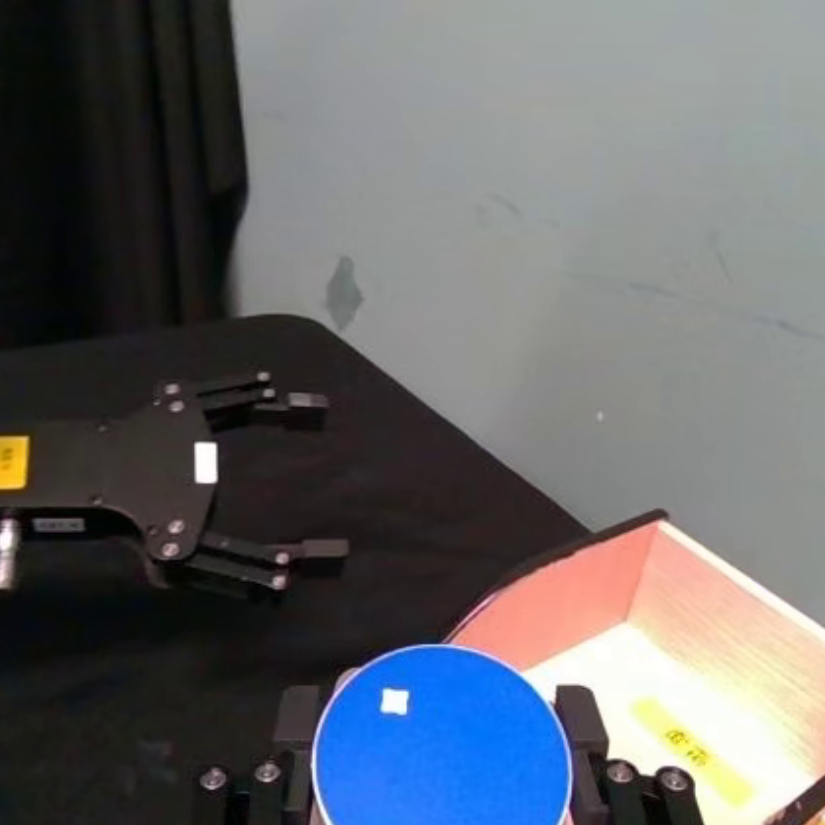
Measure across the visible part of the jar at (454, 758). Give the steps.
Physical size ≈ 4.6 cm
Opposite edges: (313, 761), (570, 757)
Apparent size = √((570 − 313)² + (761 − 757)²) = 257 px
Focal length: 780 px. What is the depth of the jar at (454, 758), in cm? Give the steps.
Depth = focal length × physical size / apparent size = 780 × 4.6 / 257 = 14.0 cm
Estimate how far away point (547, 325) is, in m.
0.532
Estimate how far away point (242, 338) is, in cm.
75.9
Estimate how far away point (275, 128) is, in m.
0.793
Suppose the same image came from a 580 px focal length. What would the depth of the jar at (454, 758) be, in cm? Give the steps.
Depth = focal length × physical size / apparent size = 580 × 4.6 / 257 = 10.4 cm
